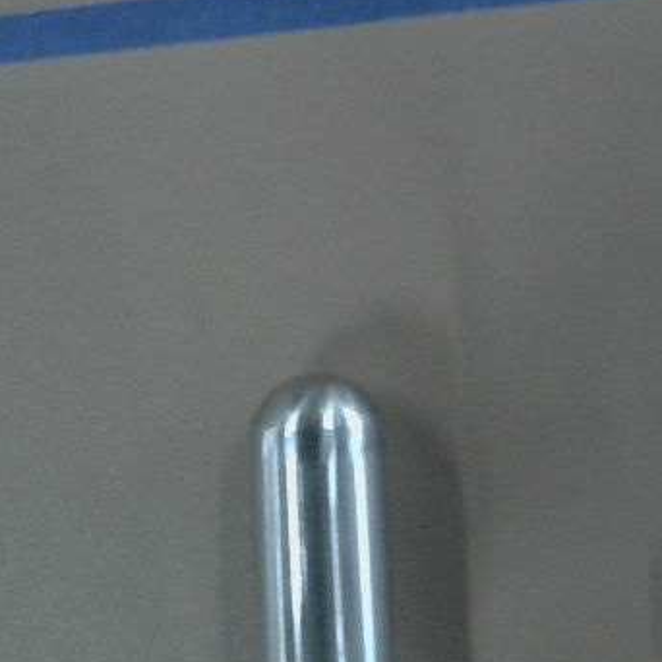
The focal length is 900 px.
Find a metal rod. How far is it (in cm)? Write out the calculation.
Location: (320, 436)
Opposite edges: (261, 549), (383, 544)
Size in the image = √((383 − 261)² + (549 − 544)²) = 122 px
Real size ≈ 2.4 cm
Distance = focal length × real size ÷ size in the image = 900 × 2.4 ÷ 122 = 17.7 cm
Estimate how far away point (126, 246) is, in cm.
18.4
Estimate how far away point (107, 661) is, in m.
0.188
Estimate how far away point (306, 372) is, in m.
0.179
